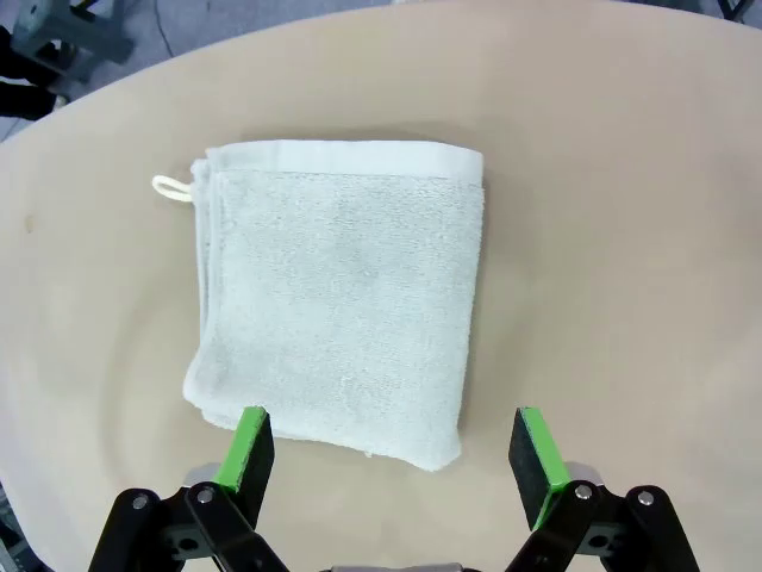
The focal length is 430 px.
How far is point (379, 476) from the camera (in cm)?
27.7
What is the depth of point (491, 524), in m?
0.27
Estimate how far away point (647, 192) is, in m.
0.21
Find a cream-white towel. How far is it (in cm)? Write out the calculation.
Position in the image: (338, 310)
Edge pixels: (325, 441), (339, 141)
Apparent span = √((339 - 325)² + (441 - 141)²) = 300 px
Actual span ≈ 17.6 cm
Depth = focal length · actual span / apparent span = 430 · 17.6 / 300 = 25.2 cm
